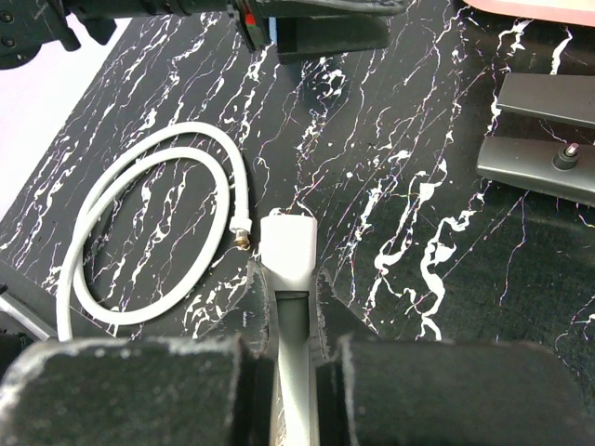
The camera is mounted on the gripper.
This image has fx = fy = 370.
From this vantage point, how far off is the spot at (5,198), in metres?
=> about 0.649 metres
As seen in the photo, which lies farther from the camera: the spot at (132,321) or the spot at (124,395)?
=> the spot at (132,321)
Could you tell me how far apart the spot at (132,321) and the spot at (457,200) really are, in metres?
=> about 0.367 metres
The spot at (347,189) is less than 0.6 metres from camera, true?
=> yes
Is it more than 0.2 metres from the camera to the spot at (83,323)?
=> yes
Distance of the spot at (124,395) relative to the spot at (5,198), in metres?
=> about 0.806 metres
